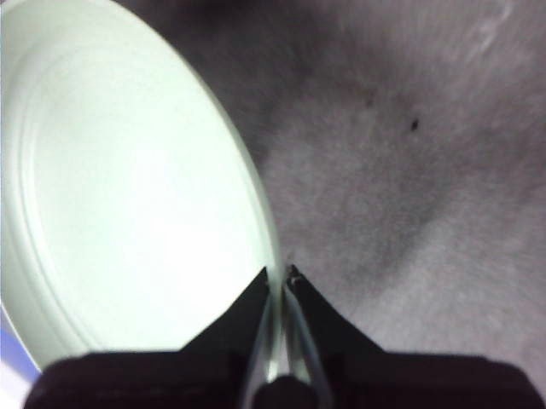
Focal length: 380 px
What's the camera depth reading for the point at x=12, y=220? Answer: 21.3 cm
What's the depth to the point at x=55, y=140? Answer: 19.0 cm
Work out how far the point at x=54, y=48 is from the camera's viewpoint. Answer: 16.0 cm
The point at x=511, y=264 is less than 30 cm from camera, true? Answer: yes
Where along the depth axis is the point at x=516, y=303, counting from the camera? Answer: 18.3 cm
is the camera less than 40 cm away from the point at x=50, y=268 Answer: yes
